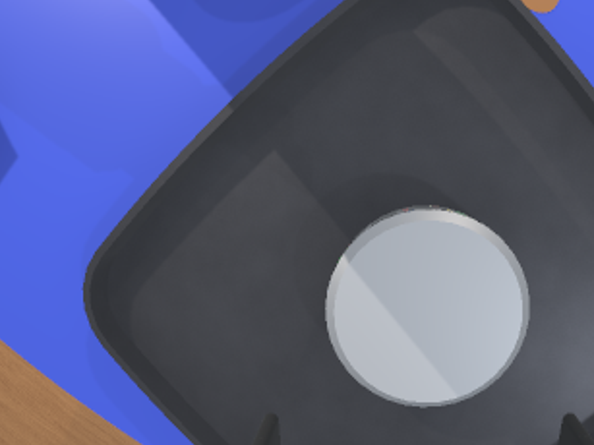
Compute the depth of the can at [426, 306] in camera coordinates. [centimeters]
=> Estimated at 18.7 centimeters.
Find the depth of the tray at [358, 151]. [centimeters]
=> Its depth is about 22.2 centimeters.
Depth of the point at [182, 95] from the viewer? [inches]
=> About 9.5 inches.
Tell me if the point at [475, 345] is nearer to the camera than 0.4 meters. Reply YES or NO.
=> YES
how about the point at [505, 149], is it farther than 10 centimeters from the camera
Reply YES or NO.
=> YES
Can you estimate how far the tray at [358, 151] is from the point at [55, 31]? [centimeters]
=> My estimate is 19.1 centimeters.
